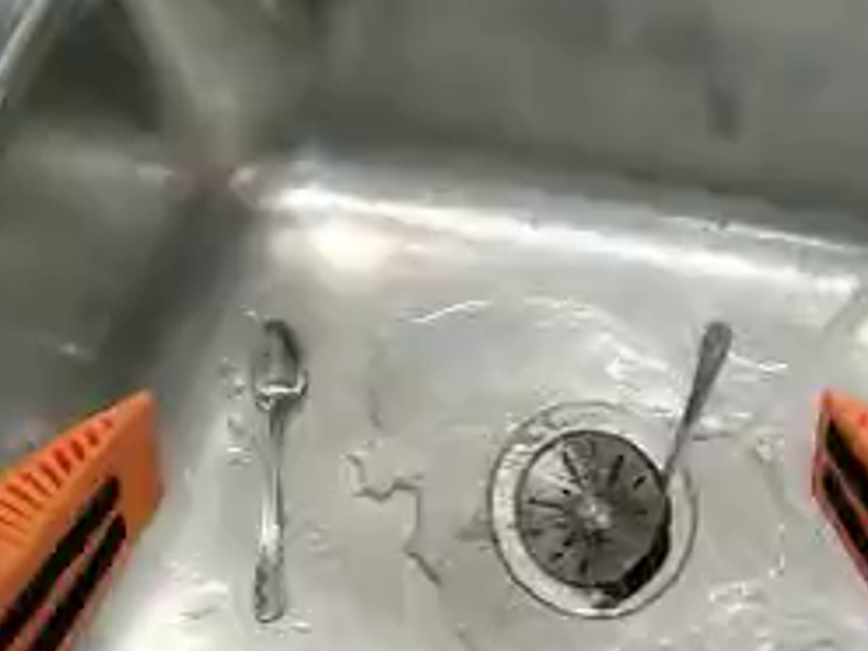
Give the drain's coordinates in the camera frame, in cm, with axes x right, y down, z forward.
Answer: [6.2, 16.5, 45.7]
